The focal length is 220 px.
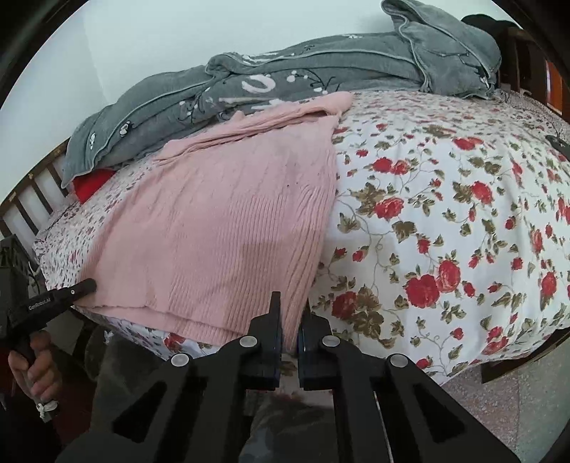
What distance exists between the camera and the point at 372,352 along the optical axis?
10.5 centimetres

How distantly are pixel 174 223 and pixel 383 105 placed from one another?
0.366 metres

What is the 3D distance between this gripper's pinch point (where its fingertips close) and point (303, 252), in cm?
3.2

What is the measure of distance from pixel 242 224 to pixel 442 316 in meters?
0.153

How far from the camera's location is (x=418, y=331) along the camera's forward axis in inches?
4.06

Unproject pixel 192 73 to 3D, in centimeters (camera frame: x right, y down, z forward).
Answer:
(-33.4, -58.4, 53.8)

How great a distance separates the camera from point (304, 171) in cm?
17.7

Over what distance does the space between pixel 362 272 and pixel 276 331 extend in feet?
0.221

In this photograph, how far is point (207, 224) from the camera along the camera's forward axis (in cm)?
17.8

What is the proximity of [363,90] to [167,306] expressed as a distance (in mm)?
610

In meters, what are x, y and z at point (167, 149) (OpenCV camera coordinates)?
(-0.253, -0.194, 0.377)

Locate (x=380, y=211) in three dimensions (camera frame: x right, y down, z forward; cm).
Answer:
(6.1, -2.1, 13.8)

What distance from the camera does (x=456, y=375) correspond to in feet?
0.267

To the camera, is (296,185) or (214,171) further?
(214,171)

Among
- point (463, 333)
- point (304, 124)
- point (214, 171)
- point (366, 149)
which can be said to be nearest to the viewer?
point (463, 333)

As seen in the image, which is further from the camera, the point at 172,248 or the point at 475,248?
the point at 172,248

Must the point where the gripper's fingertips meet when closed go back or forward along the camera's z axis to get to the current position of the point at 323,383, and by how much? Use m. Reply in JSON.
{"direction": "back", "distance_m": 0.061}

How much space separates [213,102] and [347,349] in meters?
0.688

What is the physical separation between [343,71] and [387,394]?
63.8cm

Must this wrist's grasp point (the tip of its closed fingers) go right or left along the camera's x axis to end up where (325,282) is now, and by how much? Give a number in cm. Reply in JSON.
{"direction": "right", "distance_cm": 2.2}

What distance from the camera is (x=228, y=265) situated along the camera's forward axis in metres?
0.155

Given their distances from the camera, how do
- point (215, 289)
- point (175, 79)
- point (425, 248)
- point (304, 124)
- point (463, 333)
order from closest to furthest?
1. point (463, 333)
2. point (425, 248)
3. point (215, 289)
4. point (304, 124)
5. point (175, 79)

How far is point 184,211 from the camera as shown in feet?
0.659

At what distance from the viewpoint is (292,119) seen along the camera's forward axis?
0.948 ft

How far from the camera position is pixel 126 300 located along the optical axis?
0.170 meters

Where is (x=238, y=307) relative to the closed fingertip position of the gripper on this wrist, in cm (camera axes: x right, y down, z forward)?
(-3.5, 0.6, 1.0)

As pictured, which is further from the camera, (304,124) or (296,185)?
(304,124)
